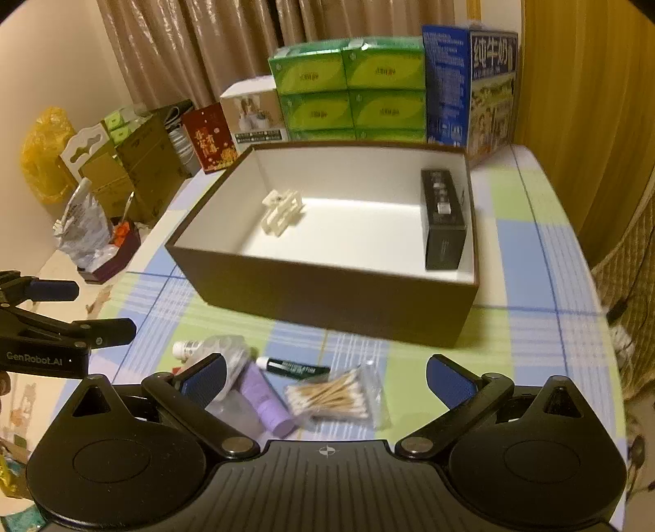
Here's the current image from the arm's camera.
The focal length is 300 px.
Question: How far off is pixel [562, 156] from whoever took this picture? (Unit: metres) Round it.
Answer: It's about 0.55 metres away.

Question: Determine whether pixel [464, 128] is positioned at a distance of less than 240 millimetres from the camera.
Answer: No.

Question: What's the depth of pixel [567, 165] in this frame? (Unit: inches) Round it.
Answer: Roughly 22 inches from the viewpoint.

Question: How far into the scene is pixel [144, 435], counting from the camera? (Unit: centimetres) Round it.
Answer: That's 5 centimetres.

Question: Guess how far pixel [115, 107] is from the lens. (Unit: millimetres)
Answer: Close to 1327 millimetres.

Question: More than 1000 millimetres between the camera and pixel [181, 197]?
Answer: No.

